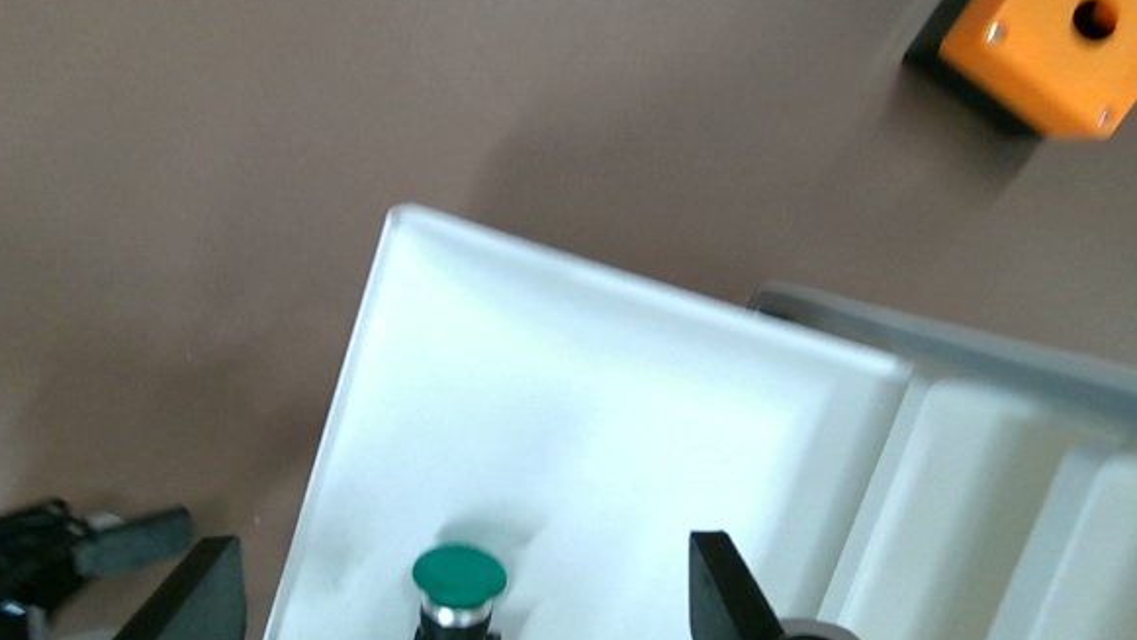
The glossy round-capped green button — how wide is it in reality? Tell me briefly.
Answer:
Probably around 3.7 centimetres.
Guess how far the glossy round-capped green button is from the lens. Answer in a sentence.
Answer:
I'd say 30.5 centimetres.
